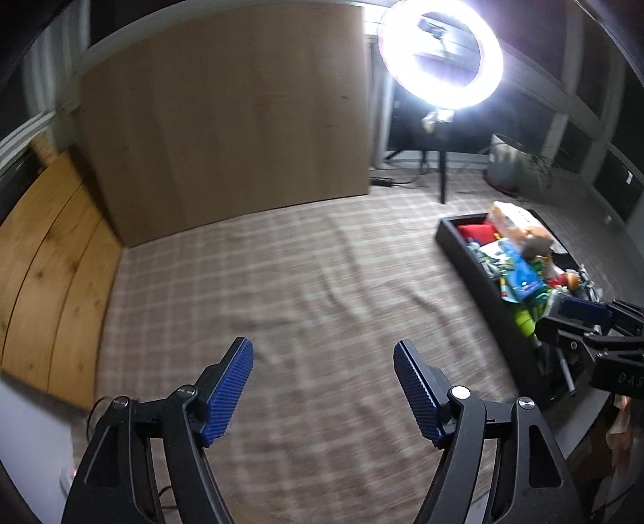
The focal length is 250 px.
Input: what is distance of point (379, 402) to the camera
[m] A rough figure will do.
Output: 0.26 m, roughly.
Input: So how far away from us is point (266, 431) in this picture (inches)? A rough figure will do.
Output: That's 10 in.
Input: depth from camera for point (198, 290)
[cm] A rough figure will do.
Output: 37 cm or so.
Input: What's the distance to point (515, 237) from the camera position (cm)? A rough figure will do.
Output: Close to 31 cm.
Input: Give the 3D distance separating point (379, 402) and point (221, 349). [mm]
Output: Looks like 215 mm.
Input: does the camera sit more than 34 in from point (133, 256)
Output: No
